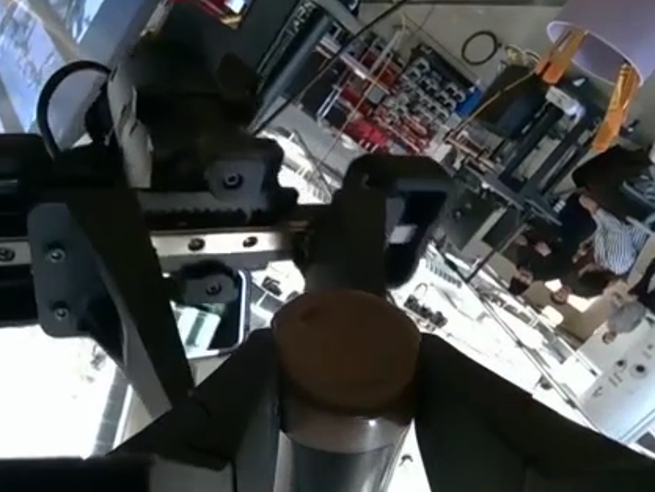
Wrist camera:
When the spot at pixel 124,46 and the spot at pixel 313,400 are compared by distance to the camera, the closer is the spot at pixel 313,400.
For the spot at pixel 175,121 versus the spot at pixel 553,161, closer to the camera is the spot at pixel 175,121.
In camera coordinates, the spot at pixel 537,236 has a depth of 405 cm.
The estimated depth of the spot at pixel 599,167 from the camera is 387 cm.
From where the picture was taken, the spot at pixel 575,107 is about 371 cm away.
